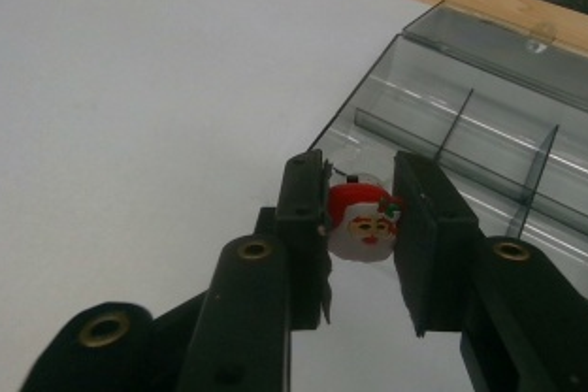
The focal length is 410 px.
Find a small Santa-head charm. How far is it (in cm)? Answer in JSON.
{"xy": [364, 208], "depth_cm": 9.2}
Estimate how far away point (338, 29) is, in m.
0.35
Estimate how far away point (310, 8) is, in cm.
36.6
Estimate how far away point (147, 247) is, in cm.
24.0
